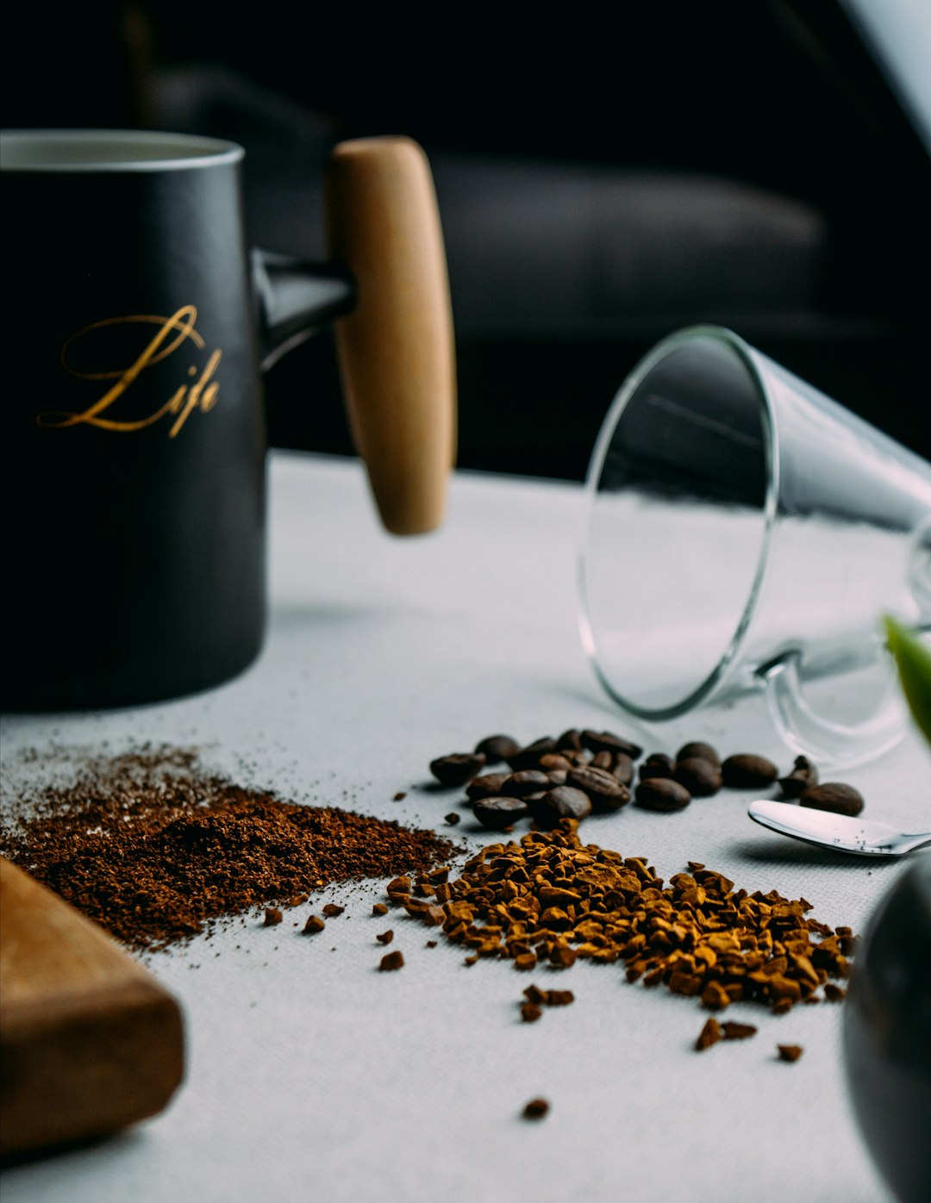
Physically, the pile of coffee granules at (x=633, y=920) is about 2.9 inches in length.
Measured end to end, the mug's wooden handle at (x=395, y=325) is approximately 3.4 inches.
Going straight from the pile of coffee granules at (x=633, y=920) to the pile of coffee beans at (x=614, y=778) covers 2.0 inches.
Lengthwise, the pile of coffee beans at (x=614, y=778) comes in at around 3.1 inches.
